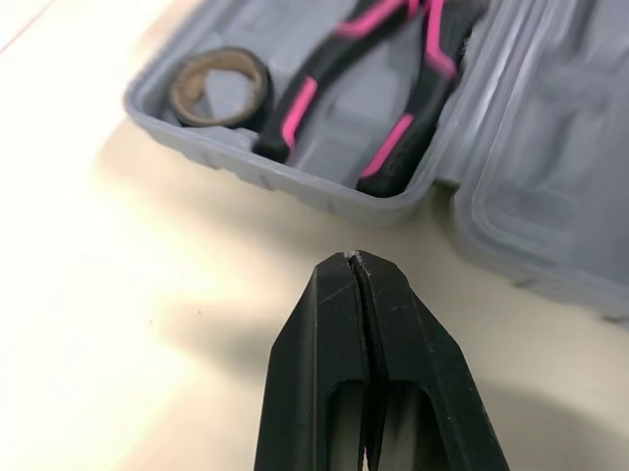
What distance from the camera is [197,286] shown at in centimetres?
13.6

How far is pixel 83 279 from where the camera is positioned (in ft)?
0.467

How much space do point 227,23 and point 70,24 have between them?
0.351ft

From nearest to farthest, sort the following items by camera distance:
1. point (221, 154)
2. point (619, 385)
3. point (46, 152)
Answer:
point (619, 385)
point (221, 154)
point (46, 152)

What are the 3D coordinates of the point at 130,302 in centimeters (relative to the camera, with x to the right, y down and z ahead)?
(-6.5, 2.5, 13.6)

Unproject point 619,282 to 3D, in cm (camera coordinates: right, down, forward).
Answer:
(8.5, 1.4, 10.6)

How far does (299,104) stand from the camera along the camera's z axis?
144mm

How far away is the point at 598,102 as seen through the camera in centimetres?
14.2

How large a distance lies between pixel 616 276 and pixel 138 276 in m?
0.155

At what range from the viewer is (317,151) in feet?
0.459

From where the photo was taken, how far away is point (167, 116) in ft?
0.525

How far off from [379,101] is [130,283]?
0.116 m

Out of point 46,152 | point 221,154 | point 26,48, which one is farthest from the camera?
point 26,48

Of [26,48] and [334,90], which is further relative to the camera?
[26,48]

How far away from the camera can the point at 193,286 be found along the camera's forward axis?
0.136 meters

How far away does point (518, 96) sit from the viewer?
145 mm

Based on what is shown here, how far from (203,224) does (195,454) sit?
7.7 centimetres

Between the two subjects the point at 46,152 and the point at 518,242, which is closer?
the point at 518,242

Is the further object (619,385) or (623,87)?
(623,87)

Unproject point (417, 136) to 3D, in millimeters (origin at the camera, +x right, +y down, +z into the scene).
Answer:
(36, -33, 133)

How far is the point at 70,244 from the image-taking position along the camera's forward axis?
0.150 m

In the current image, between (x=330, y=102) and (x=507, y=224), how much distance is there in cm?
7.8

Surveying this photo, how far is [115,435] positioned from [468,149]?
14.9 cm
